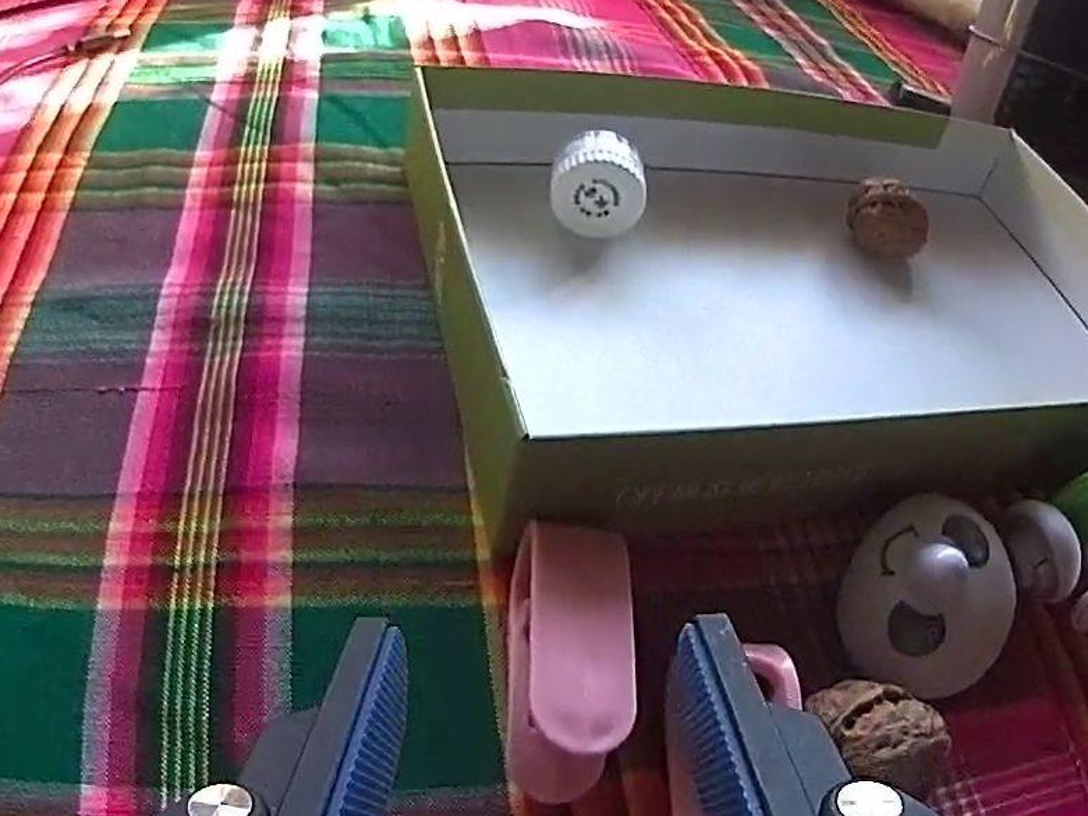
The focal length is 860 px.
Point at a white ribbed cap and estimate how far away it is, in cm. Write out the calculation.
Location: (598, 185)
Opposite edges: (598, 130), (598, 240)
Size in the image = 240 - 130 = 110 px
Actual size ≈ 3.2 cm
Distance from the camera = focal length × actual size / size in the image = 860 × 3.2 / 110 = 25.0 cm
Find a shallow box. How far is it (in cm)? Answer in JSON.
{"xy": [818, 443], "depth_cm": 16.3}
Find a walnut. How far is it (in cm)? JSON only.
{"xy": [889, 217], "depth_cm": 25.4}
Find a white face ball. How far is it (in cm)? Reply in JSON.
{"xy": [927, 598], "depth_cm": 15.7}
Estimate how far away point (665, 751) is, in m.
0.15
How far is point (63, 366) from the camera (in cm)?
18.4
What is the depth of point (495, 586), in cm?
16.6
